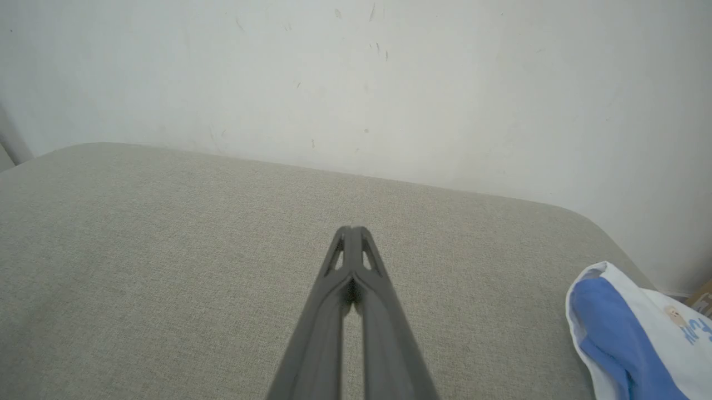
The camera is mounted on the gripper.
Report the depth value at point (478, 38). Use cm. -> Roughly 46.0 cm.
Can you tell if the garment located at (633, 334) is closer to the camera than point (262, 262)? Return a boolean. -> True
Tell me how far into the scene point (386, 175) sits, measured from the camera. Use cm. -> Roughly 64.8 cm.
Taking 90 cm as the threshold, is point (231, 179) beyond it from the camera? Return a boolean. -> False
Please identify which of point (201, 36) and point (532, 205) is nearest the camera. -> Point (532, 205).
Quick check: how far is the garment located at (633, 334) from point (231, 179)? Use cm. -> Roughly 48.6 cm.
